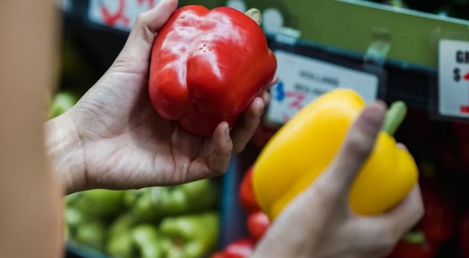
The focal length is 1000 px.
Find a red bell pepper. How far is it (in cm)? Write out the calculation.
Pixel: (208, 67)
Opposite edges: (164, 116), (250, 18)
Apparent size = sqrt((250 - 164)^2 + (116 - 18)^2) = 130 px
Actual size ≈ 8.4 cm
Distance from the camera = focal length * actual size / apparent size = 1000 * 8.4 / 130 = 64.6 cm
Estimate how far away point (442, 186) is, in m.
0.830
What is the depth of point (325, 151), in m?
0.689
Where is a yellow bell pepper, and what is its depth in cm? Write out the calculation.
Pixel: (321, 149)
Opposite edges: (256, 160), (410, 153)
Apparent size = sqrt((410 - 256)^2 + (160 - 153)^2) = 154 px
Actual size ≈ 10.6 cm
Distance from the camera = focal length * actual size / apparent size = 1000 * 10.6 / 154 = 68.8 cm
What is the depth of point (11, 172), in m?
0.410
